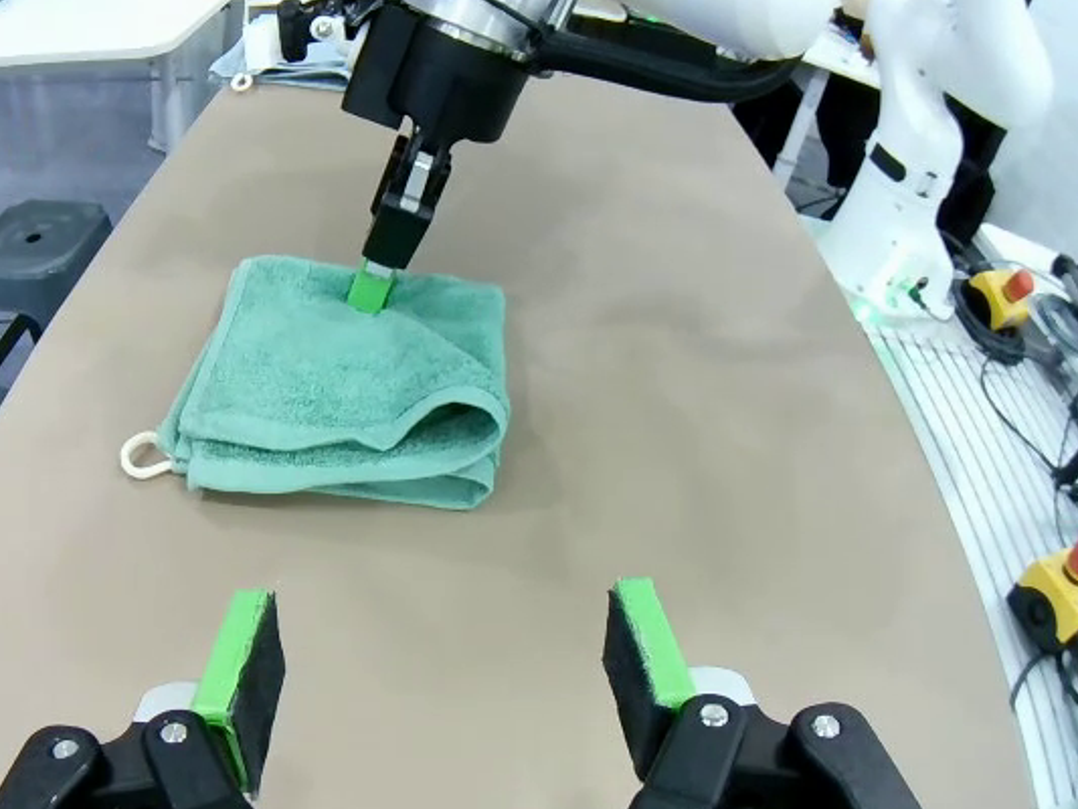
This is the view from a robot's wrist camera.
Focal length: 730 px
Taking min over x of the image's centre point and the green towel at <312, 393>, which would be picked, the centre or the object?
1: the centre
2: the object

2: the object

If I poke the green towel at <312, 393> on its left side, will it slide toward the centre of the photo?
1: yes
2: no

1: yes

